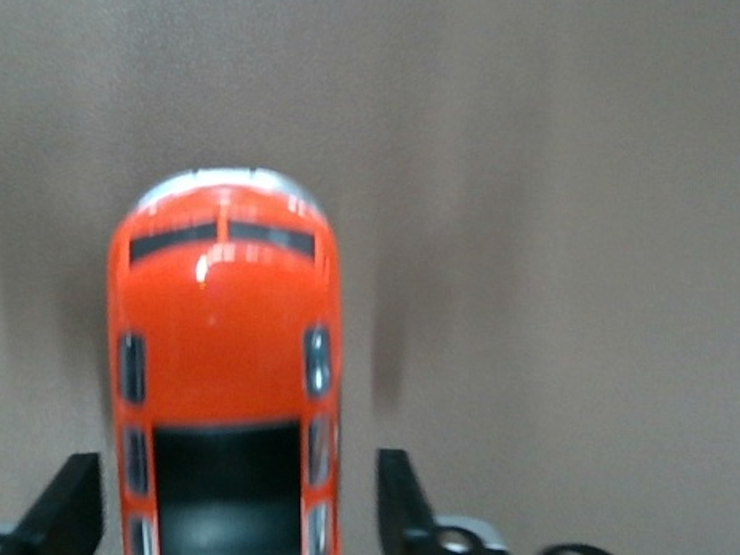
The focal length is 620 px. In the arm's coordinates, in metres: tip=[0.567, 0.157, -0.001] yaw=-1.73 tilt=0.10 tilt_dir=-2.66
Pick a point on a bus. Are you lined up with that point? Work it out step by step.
Bus: pixel (222, 259)
Going straight down, the gripper lands at: (241, 476)
Error right in the picture ≈ -0.001 m
Error up in the picture ≈ 0.064 m
Picture right, in the arm's axes = (cos(yaw), sin(yaw)) = (cos(-1.73), sin(-1.73)) = (-0.159, -0.987)
Picture up, in the arm's axes = (-sin(yaw), cos(yaw)) = (0.987, -0.159)
Move = error right × picture right + error up × picture up = -0.001 × (-0.159, -0.987) + 0.064 × (0.987, -0.159) = (0.063, -0.009) m
Target = tip + move = (0.567, 0.157) + (0.063, -0.009) = (0.630, 0.148) m
Length of the move = √(0.063² + (-0.009)²) = 0.064 m
Lined up (within 0.02 m)? 0.064 ≥ 0.02, so no
